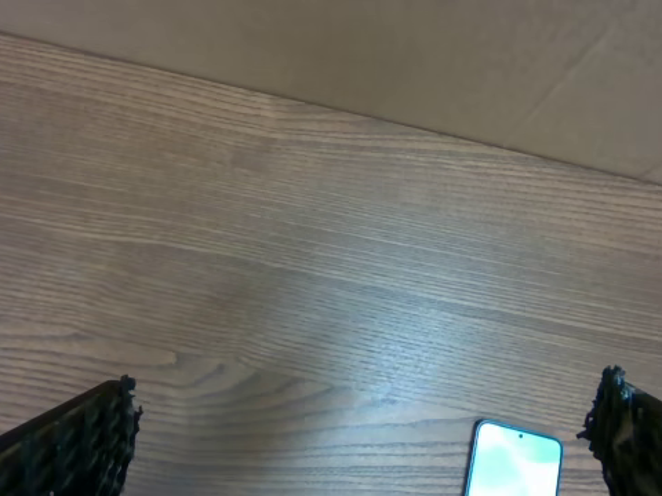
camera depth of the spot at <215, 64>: 41.8 cm.
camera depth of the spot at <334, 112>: 44.1 cm.
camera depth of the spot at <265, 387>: 37.6 cm.
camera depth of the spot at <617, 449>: 8.7 cm.
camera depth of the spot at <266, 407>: 37.2 cm.
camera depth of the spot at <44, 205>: 40.3 cm.
